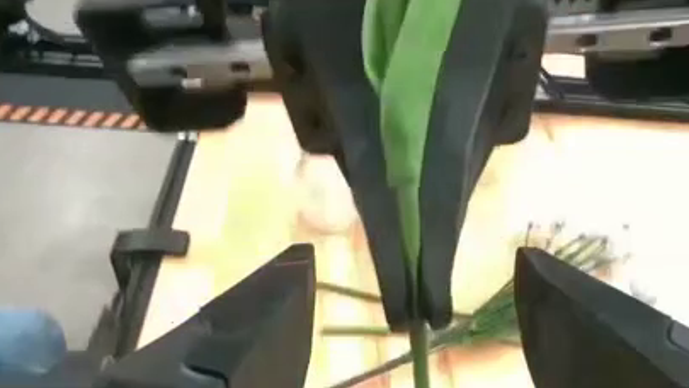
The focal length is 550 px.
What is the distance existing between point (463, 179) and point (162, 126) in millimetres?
118

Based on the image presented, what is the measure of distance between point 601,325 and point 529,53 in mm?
83

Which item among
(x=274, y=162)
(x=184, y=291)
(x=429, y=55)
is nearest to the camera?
(x=429, y=55)

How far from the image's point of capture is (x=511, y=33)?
0.432 ft

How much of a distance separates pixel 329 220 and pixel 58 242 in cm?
132.3

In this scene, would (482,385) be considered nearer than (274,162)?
Yes

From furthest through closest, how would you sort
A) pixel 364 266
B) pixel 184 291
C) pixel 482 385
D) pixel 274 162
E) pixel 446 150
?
pixel 274 162
pixel 364 266
pixel 184 291
pixel 482 385
pixel 446 150

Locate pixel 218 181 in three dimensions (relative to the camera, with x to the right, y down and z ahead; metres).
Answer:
(-0.124, -0.013, 0.552)

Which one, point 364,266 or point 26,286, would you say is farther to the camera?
point 26,286

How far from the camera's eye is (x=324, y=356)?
416 millimetres

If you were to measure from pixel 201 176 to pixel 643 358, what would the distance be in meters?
0.522

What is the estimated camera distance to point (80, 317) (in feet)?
4.585

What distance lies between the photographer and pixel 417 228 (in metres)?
0.116

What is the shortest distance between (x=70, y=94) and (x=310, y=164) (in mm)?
1950

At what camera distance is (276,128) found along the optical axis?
24.81 inches

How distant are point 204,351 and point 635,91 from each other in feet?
0.532

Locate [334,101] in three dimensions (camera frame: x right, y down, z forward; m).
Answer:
(-0.002, -0.023, 0.133)

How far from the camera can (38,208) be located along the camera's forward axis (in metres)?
1.652

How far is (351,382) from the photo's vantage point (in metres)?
0.400

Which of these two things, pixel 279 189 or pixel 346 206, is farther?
pixel 279 189

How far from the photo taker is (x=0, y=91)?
206.4cm

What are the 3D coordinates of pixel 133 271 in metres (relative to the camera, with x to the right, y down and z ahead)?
(-0.172, 0.063, 0.460)

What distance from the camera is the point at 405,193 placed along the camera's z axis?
0.376 ft
